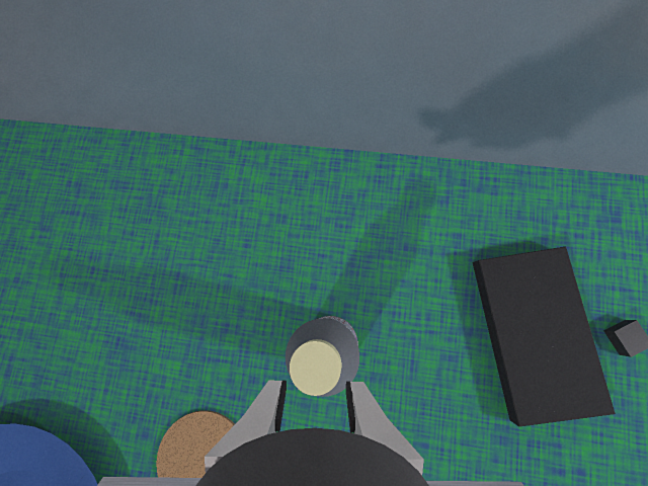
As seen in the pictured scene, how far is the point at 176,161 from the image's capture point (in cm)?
40.8

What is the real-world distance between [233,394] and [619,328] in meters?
0.377

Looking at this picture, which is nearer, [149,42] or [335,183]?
[149,42]

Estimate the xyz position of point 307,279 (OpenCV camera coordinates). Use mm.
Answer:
(-18, 39, 369)

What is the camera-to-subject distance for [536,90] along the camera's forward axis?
0.257 meters

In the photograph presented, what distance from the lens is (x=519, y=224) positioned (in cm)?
36.2

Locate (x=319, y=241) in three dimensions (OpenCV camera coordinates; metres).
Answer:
(-0.005, -0.002, 0.376)

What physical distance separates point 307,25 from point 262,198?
0.647 ft

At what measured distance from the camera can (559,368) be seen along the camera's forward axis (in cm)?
31.5

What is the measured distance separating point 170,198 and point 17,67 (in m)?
0.172

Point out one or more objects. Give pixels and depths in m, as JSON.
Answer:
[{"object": "block", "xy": [628, 337], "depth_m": 0.320}, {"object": "coaster", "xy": [190, 443], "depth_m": 0.344}, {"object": "bottle", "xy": [322, 357], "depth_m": 0.201}, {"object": "box", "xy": [542, 338], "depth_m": 0.321}]

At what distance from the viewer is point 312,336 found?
22.8 centimetres

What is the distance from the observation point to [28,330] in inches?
15.10

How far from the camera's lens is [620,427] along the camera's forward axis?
32.0 cm

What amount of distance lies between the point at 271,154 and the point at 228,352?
0.733ft

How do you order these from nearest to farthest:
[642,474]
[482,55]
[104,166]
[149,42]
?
[482,55] → [149,42] → [642,474] → [104,166]

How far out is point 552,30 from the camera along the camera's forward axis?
8.06 inches

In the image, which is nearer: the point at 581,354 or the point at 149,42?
the point at 149,42
